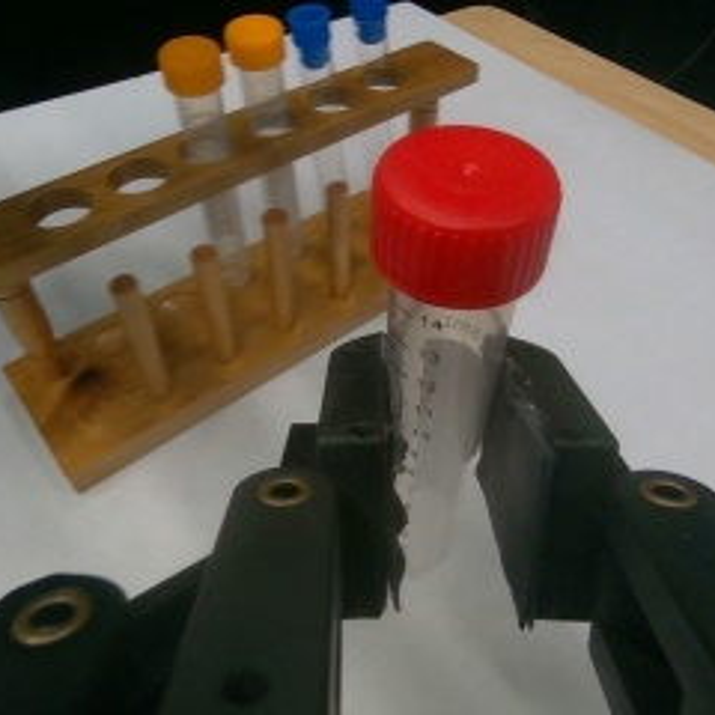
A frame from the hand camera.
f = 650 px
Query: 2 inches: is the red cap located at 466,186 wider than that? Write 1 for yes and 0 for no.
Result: 0
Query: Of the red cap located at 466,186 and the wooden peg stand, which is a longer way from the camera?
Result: The wooden peg stand.
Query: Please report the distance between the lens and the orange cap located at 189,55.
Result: 8.4 inches.
